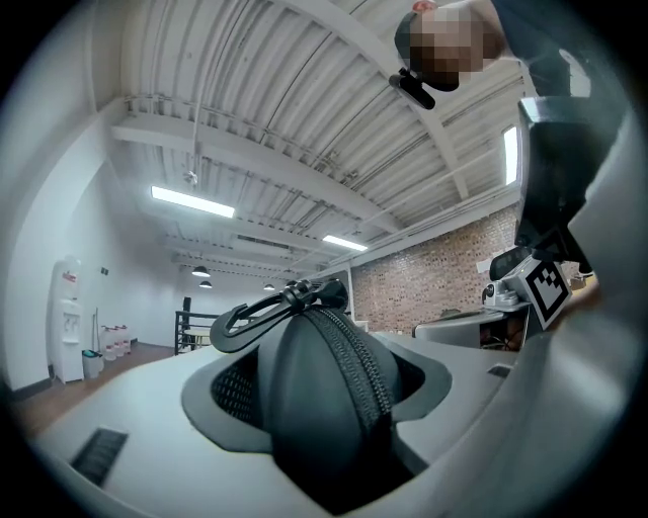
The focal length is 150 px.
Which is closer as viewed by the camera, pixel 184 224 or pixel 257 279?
pixel 184 224

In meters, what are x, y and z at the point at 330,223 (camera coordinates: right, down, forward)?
(0.253, -0.781, 3.668)

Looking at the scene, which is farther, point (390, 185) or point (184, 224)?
point (184, 224)

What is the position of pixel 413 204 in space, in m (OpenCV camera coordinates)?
(2.103, -1.132, 3.036)

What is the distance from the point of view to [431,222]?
2.96m

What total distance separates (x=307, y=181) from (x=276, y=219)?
64.70 inches

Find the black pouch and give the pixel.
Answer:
(324, 391)

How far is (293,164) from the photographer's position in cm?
192.5

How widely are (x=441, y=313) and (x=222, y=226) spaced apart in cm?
518.2

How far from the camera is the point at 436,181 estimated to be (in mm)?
1875

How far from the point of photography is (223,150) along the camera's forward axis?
52.80 inches

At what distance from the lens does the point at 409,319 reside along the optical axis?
328.0 cm

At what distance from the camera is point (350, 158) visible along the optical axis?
78.97 inches

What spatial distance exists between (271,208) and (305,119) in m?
1.90

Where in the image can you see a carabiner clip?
(265,309)

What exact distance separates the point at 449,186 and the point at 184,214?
17.901 feet

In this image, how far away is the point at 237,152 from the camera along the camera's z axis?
1.44m

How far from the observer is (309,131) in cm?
159.2
